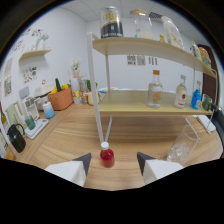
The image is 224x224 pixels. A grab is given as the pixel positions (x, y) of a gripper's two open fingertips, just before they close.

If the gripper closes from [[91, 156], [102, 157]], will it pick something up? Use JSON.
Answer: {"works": false, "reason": "finger_hits_object"}

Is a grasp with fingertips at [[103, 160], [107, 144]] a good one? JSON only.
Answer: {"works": true}

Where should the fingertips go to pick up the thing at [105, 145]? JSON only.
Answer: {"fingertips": [[98, 153], [113, 150]]}

